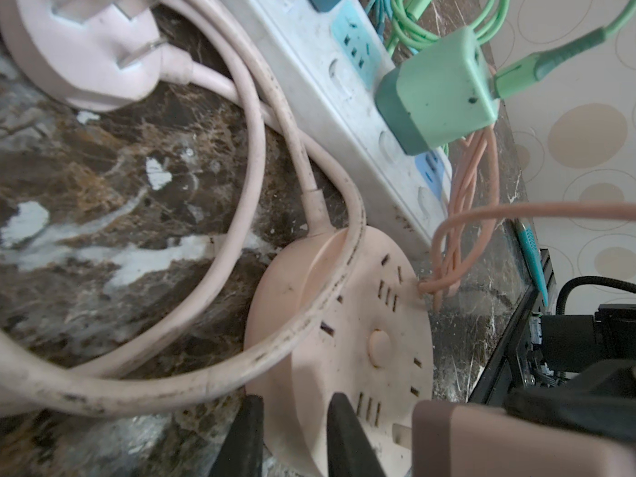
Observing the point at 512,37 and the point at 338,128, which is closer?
the point at 338,128

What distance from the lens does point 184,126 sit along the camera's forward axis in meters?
0.112

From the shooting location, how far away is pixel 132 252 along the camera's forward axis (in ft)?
0.304

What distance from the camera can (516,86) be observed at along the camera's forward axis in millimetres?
144

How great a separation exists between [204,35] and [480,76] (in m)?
0.121

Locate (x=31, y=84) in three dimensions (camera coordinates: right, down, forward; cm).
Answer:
(-8.1, -4.1, 8.0)

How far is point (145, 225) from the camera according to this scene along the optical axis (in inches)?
3.81

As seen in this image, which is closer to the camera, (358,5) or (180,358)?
(180,358)

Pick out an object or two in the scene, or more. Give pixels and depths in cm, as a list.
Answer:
- round pink socket [357, 344]: 12.1 cm
- plug [513, 458]: 7.6 cm

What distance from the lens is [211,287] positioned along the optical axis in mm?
100

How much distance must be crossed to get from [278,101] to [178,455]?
4.96 inches

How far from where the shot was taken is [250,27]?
116mm

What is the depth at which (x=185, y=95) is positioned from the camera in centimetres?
11.5

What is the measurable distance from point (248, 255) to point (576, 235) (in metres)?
0.723

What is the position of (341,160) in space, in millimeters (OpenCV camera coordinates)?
(11, -36, 154)

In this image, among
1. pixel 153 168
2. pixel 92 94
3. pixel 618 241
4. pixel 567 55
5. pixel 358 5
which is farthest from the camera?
pixel 618 241

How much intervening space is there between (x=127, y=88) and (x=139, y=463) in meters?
0.102

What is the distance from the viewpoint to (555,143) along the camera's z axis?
620 millimetres
